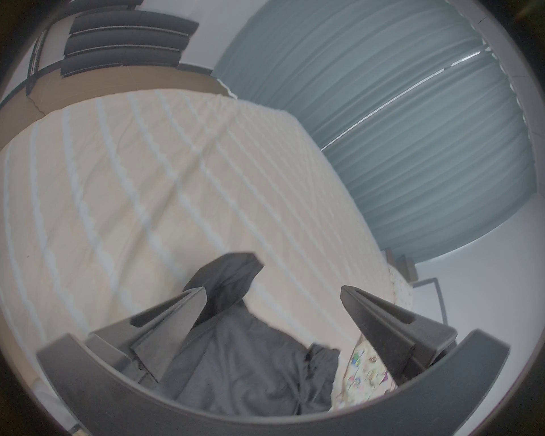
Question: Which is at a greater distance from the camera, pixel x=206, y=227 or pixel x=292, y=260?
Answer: Pixel x=292, y=260 is the more distant one.

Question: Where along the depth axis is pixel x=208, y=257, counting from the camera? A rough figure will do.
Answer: Roughly 21 centimeters from the viewpoint.

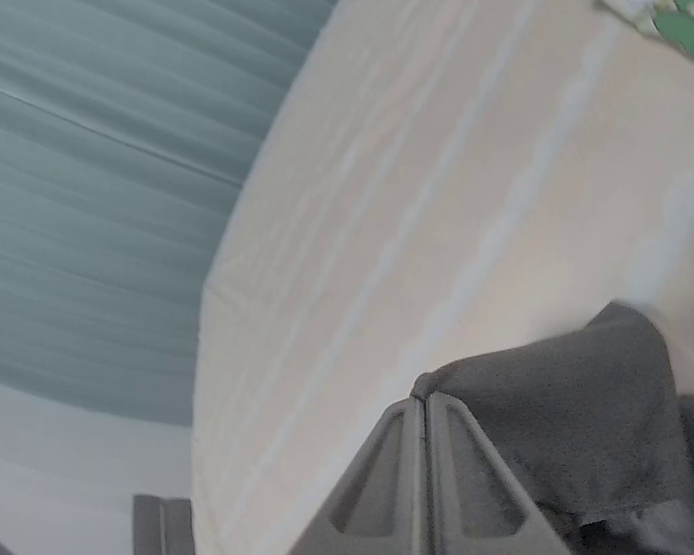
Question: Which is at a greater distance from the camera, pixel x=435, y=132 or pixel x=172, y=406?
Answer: Pixel x=172, y=406 is the more distant one.

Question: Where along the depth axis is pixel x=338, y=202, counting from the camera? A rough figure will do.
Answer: Roughly 36 centimeters from the viewpoint.

